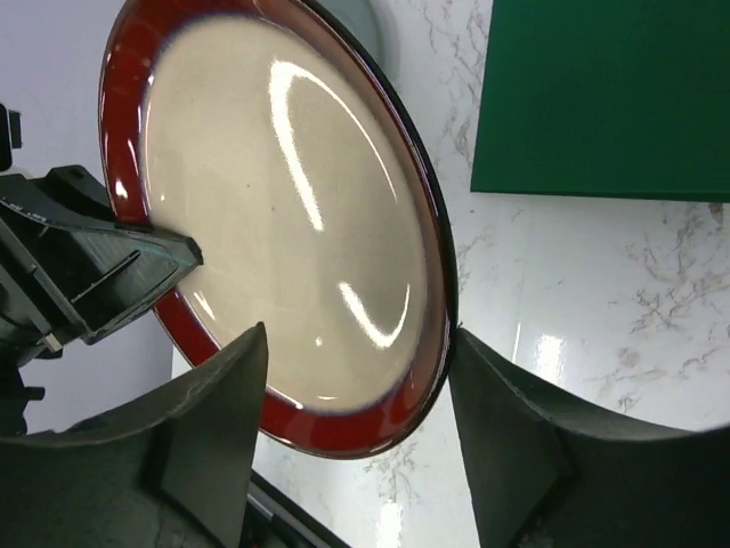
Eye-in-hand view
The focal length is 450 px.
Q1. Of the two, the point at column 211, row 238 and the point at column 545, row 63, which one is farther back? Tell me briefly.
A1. The point at column 545, row 63.

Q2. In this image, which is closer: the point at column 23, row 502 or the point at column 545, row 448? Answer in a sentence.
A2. That would be the point at column 23, row 502.

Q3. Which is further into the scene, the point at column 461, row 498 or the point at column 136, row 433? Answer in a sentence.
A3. I'd go with the point at column 461, row 498.

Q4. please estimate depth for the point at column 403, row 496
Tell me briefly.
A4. Estimated at 0.433 m.

